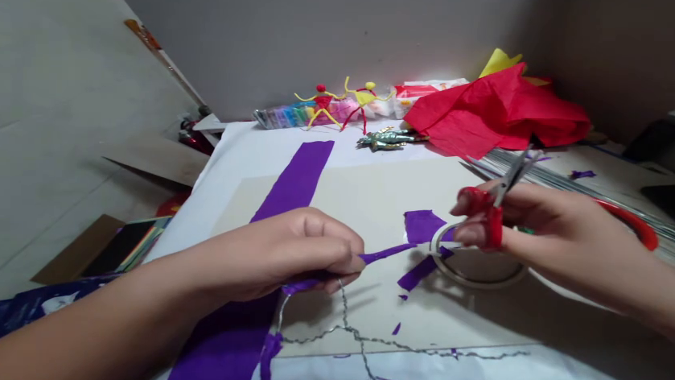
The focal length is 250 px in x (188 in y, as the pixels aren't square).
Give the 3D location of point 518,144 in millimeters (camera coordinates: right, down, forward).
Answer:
(288, -94, 359)

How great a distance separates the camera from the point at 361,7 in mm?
489

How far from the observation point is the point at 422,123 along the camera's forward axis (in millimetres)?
410

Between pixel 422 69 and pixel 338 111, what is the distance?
0.23 m

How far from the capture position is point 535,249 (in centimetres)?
14.3

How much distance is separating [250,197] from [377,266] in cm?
22.6

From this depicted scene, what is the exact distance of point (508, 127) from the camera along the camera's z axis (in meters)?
0.36

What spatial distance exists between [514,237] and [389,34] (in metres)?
0.60

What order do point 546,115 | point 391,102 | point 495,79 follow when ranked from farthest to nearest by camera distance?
1. point 391,102
2. point 495,79
3. point 546,115

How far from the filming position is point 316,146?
0.48 metres

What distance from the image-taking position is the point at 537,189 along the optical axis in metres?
0.15

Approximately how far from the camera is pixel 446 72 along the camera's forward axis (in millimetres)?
490

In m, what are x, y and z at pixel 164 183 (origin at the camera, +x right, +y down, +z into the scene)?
(-0.998, -0.063, 1.597)

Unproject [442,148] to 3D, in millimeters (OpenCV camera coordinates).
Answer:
(174, -91, 389)

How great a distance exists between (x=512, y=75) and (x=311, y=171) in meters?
0.39

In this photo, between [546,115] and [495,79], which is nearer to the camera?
[546,115]

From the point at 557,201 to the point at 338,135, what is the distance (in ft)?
1.37

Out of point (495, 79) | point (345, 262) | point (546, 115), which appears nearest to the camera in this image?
point (345, 262)

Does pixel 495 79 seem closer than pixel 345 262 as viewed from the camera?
No

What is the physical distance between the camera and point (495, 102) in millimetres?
363

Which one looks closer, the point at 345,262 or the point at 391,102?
the point at 345,262

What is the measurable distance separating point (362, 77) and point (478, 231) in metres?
0.53

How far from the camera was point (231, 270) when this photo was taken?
14.8 centimetres
